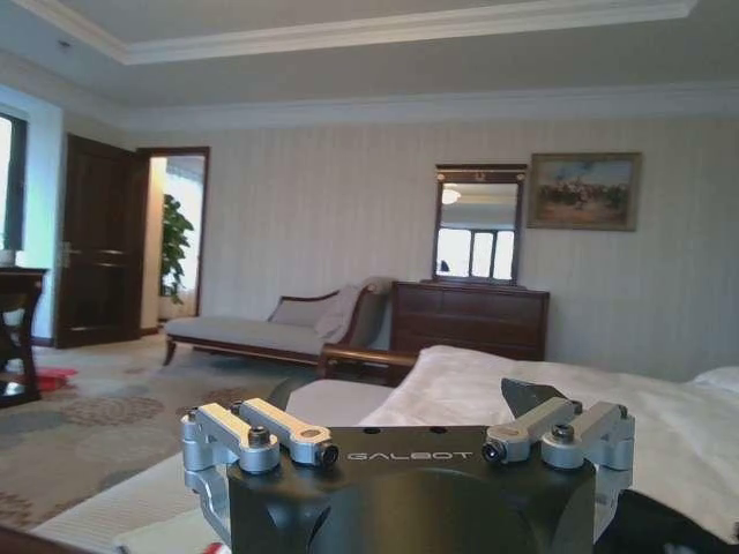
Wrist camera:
Point (34, 376) has a depth from the camera of 8.8 ft.
Point (562, 84) lies at a distance from point (672, 162) of about 3.3 ft.
Between point (291, 117) and point (577, 79), the one closer to the camera is point (577, 79).
Looking at point (672, 162) and point (435, 23), the one further back is point (672, 162).
Of point (562, 84) and point (314, 268), the more distant from the viewpoint is point (314, 268).
